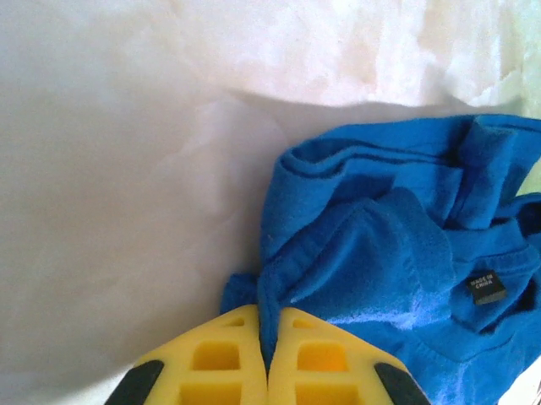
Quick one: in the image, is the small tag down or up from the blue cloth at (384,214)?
Down.

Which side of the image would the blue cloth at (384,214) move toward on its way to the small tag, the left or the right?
Right.

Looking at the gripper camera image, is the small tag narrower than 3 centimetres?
Yes.

